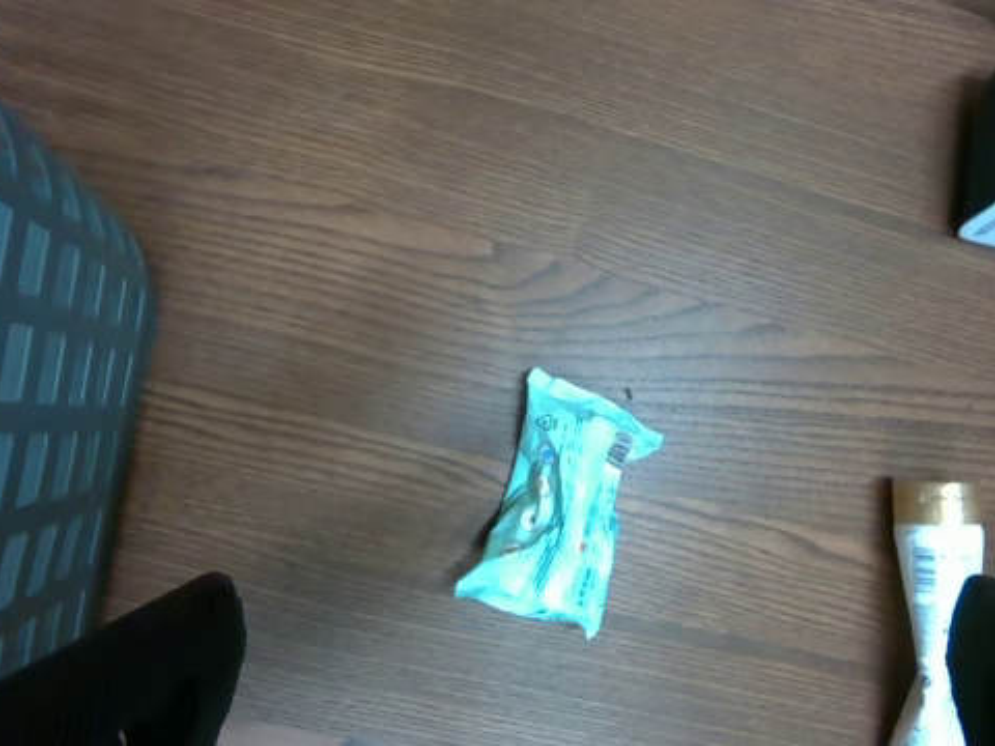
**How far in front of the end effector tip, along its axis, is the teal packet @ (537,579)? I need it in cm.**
About 19.5 centimetres

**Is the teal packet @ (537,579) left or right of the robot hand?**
Left

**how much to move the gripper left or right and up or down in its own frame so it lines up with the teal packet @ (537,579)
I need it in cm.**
Left 2.5 centimetres, down 17.6 centimetres

